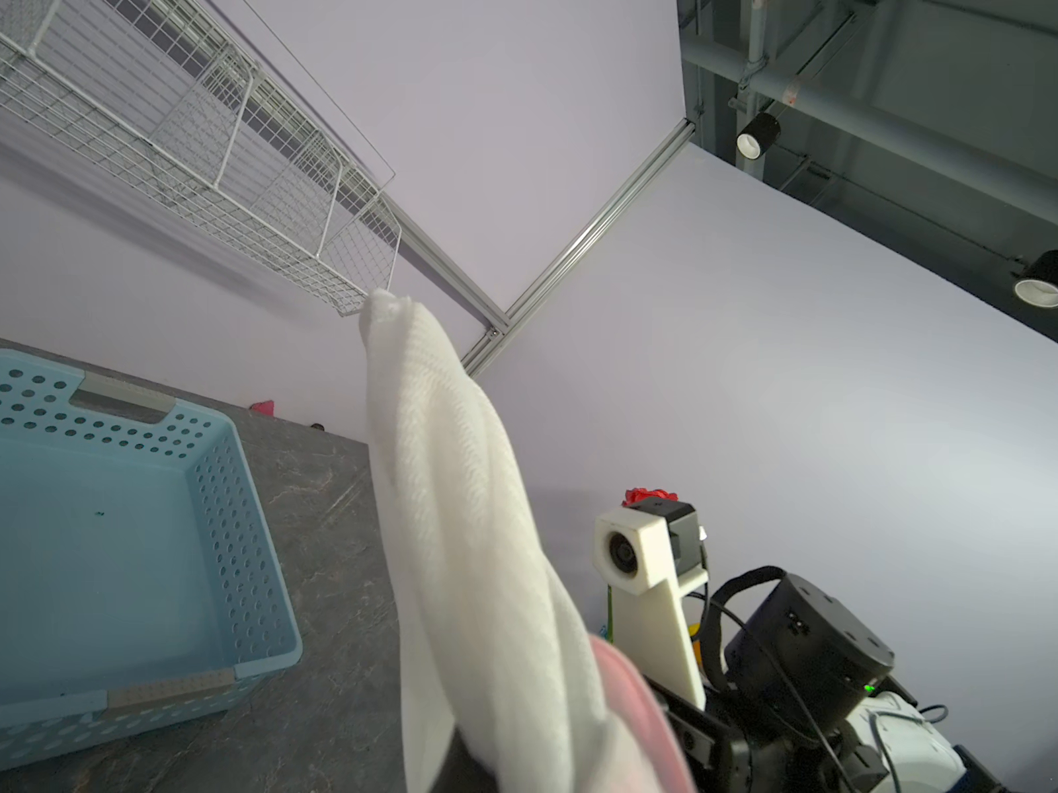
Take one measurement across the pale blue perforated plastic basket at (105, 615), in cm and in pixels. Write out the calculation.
Physical size ≈ 29.9 cm
Opposite edges: (1, 349), (106, 740)
Size in pixels = √((106 − 1)² + (740 − 349)²) = 405 px
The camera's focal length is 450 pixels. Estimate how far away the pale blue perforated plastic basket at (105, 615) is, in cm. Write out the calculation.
Distance = focal length × physical size / size in pixels = 450 × 29.9 / 405 = 33.2 cm
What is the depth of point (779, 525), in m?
0.70
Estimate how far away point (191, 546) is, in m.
0.47
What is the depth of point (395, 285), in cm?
75.6
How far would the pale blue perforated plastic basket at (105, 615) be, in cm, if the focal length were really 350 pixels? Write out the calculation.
Distance = focal length × physical size / size in pixels = 350 × 29.9 / 405 = 25.8 cm
